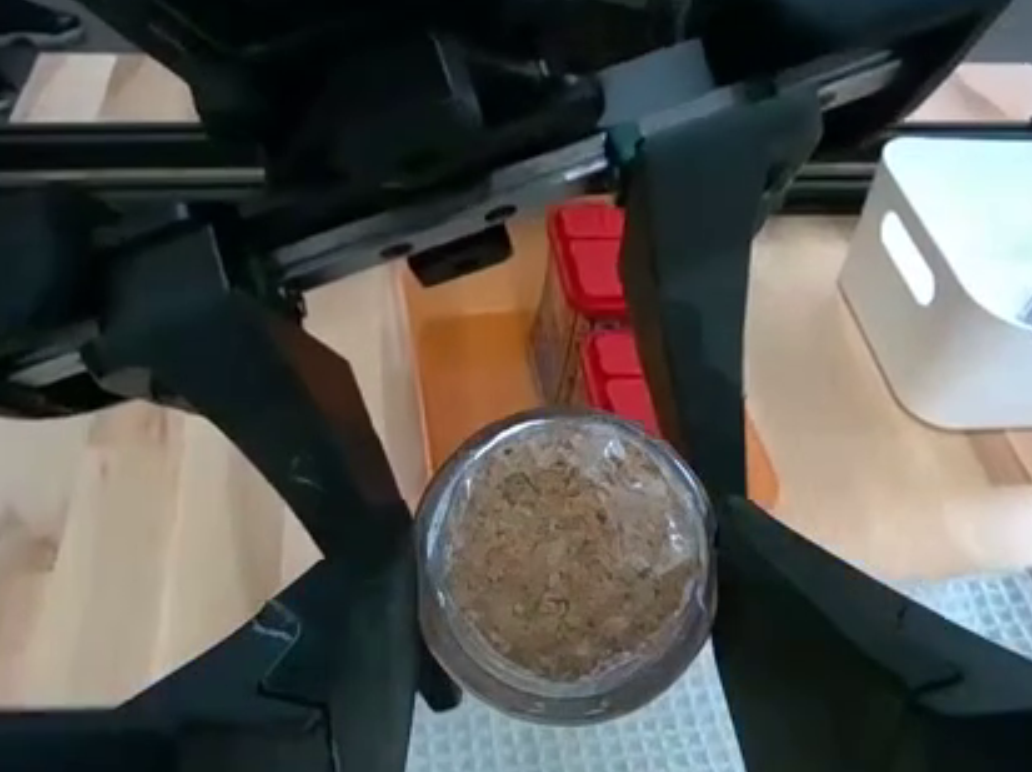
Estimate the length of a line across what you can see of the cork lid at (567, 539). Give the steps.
Actual span ≈ 3.6 cm
Edges: (567, 410), (567, 725)
Span in pixels = 725 - 410 = 315 px
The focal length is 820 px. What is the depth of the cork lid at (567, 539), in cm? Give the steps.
Depth = focal length * actual span / span in pixels = 820 * 3.6 / 315 = 9.4 cm
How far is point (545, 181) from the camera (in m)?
0.144
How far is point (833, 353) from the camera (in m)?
0.435
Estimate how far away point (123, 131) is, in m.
0.481
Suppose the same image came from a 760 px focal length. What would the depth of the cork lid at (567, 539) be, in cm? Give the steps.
Depth = focal length * actual span / span in pixels = 760 * 3.6 / 315 = 8.7 cm
